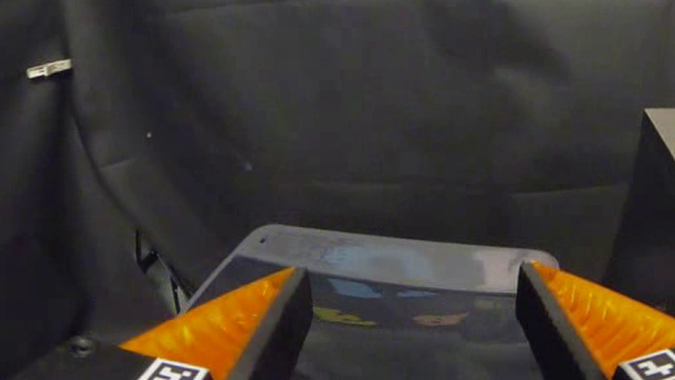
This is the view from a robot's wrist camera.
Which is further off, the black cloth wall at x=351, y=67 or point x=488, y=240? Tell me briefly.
It would be point x=488, y=240.

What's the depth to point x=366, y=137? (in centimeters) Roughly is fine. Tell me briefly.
I'd estimate 74 centimetres.

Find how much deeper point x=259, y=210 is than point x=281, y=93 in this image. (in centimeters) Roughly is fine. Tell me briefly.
16 centimetres, approximately.

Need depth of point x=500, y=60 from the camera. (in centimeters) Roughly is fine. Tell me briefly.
About 60 centimetres from the camera.

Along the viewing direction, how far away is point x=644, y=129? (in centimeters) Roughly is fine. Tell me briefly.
I'd estimate 23 centimetres.

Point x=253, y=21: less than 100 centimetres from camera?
Yes.

